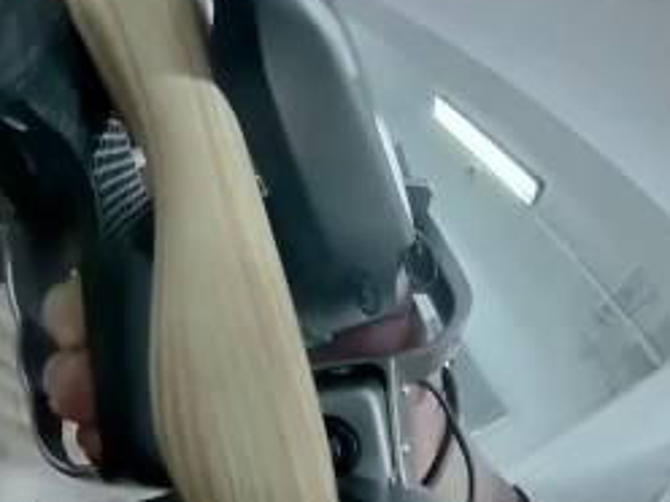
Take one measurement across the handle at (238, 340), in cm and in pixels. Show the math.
Actual size: about 2.9 cm
Endpoints: (152, 362), (297, 326)
Size in pixels = sqrt((297 - 152)^2 + (362 - 326)^2) = 149 px
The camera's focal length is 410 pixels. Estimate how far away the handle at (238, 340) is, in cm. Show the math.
Distance from the camera = focal length * actual size / size in pixels = 410 * 2.9 / 149 = 8.0 cm
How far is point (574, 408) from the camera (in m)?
2.455
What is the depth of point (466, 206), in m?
3.216
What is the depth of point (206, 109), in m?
0.080
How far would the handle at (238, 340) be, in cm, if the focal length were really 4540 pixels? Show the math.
Distance from the camera = focal length * actual size / size in pixels = 4540 * 2.9 / 149 = 88.4 cm
